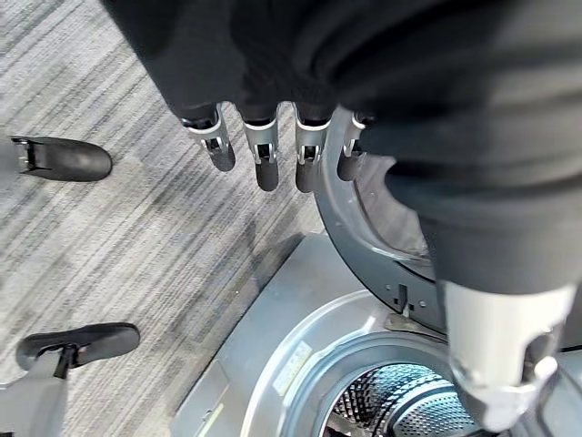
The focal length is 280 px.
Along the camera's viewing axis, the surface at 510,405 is 0.072 m out.
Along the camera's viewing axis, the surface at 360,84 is 0.053 m out.
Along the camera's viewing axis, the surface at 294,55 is 0.059 m out.
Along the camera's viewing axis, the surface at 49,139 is 0.434 m out.
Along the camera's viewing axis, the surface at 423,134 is 0.050 m out.
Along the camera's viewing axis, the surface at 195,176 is 0.550 m out.
